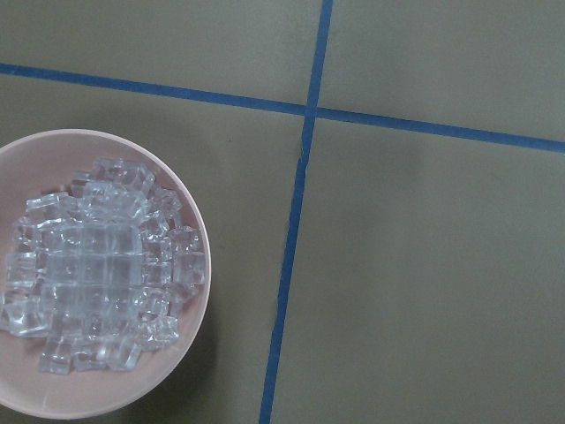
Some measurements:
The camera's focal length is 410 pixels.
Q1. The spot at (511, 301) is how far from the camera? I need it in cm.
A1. Approximately 37.6 cm

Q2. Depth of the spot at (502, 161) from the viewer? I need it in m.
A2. Approximately 0.384 m

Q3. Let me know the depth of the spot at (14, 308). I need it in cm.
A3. Approximately 32.3 cm

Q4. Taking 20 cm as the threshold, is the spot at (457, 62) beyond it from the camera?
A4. Yes

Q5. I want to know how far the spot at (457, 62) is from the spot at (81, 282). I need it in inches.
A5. Approximately 15.3 in

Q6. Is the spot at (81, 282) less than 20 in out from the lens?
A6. Yes

